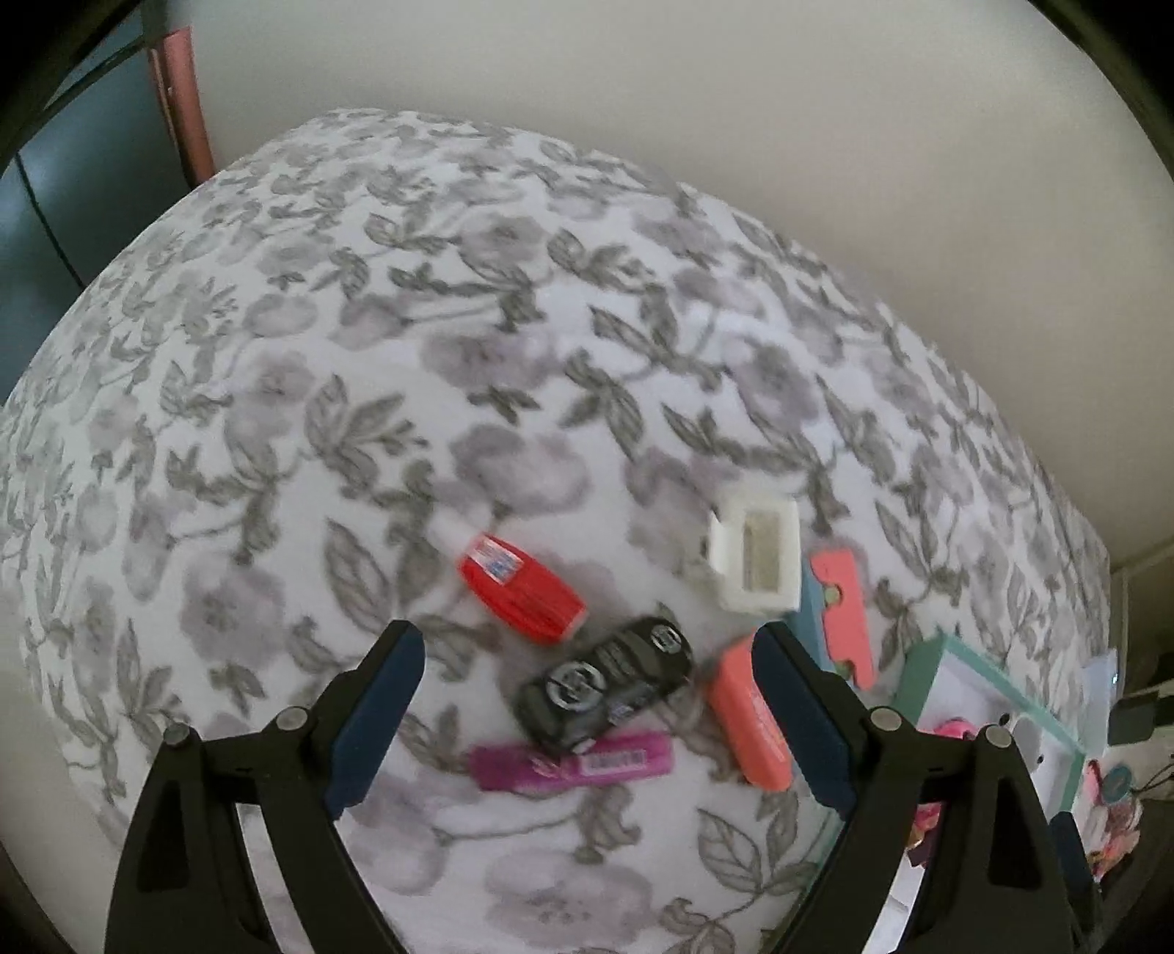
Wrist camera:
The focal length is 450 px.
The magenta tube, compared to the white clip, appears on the left side in the image.
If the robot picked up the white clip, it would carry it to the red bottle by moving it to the left in the frame.
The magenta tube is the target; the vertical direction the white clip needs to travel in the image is down.
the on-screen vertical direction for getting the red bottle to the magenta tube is down
